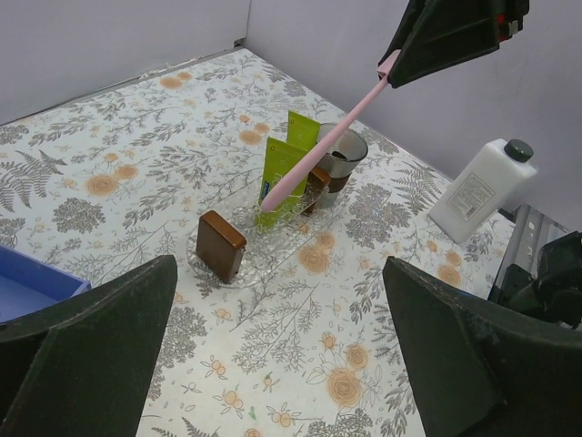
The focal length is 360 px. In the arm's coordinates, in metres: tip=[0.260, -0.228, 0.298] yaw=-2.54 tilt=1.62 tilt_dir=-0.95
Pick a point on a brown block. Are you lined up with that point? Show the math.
Brown block: pixel (221, 243)
Where the gripper would land if lowered straight down: (213, 425)
Gap right in the image ≈ -0.021 m (measured in the arm's xy plane; from this camera angle, the point appears right of the landing spot)
Gap up in the image ≈ 0.165 m
Image right, in the arm's axes = (cos(yaw), sin(yaw)) = (cos(-2.54), sin(-2.54)) = (-0.824, -0.566)
Image up, in the arm's axes = (-sin(yaw), cos(yaw)) = (0.566, -0.824)
Move = gap right × image right + gap up × image up = -0.021 × (-0.824, -0.566) + 0.165 × (0.566, -0.824) = (0.111, -0.124) m
Target = tip + move = (0.260, -0.228) + (0.111, -0.124) = (0.371, -0.352) m
Length of the move = √(0.111² + (-0.124)²) = 0.166 m
Lined up (within 0.02 m)? 0.166 ≥ 0.02, so no
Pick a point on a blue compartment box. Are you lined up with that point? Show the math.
Blue compartment box: pixel (33, 286)
Where the gripper would land if lowered straight down: (213, 425)
Gap right in the image ≈ -0.209 m
Gap up in the image ≈ 0.113 m
Image right, in the arm's axes = (cos(yaw), sin(yaw)) = (cos(-2.54), sin(-2.54)) = (-0.824, -0.566)
Image up, in the arm's axes = (-sin(yaw), cos(yaw)) = (0.566, -0.824)
Move = gap right × image right + gap up × image up = -0.209 × (-0.824, -0.566) + 0.113 × (0.566, -0.824) = (0.236, 0.025) m
Target = tip + move = (0.260, -0.228) + (0.236, 0.025) = (0.496, -0.203) m
Length of the move = √(0.236² + 0.025²) = 0.237 m
Lined up (within 0.02 m)? 0.237 ≥ 0.02, so no
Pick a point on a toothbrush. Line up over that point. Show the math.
Toothbrush: pixel (292, 179)
Where the gripper would land if lowered straight down: (213, 425)
Gap right in the image ≈ 0.025 m
Gap up in the image ≈ 0.138 m
Image right, in the arm's axes = (cos(yaw), sin(yaw)) = (cos(-2.54), sin(-2.54)) = (-0.824, -0.566)
Image up, in the arm's axes = (-sin(yaw), cos(yaw)) = (0.566, -0.824)
Move = gap right × image right + gap up × image up = 0.025 × (-0.824, -0.566) + 0.138 × (0.566, -0.824) = (0.058, -0.128) m
Target = tip + move = (0.260, -0.228) + (0.058, -0.128) = (0.318, -0.356) m
Length of the move = √(0.058² + (-0.128)²) = 0.141 m
Already lined up (within 0.02 m)? 0.141 ≥ 0.02, so no
